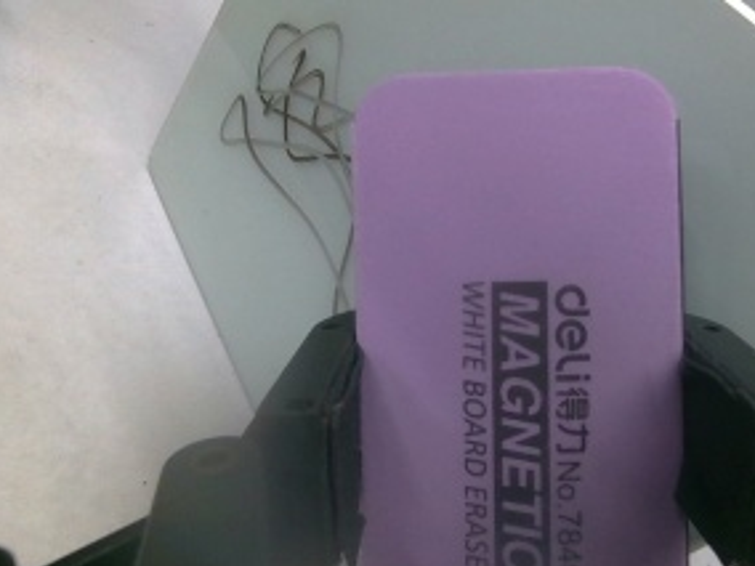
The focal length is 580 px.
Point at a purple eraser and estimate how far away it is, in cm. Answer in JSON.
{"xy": [519, 251], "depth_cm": 8.4}
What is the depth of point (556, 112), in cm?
8.4
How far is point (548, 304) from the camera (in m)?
0.08
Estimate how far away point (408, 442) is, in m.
0.09
